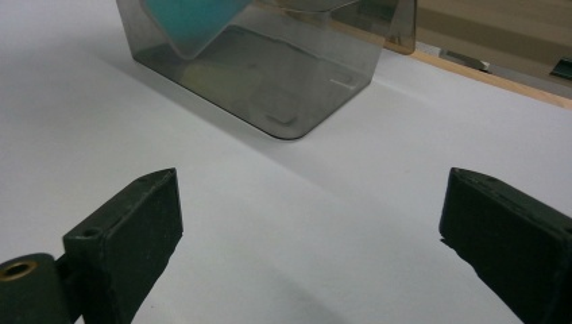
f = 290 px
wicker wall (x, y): no wicker wall in view
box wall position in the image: column 304, row 87
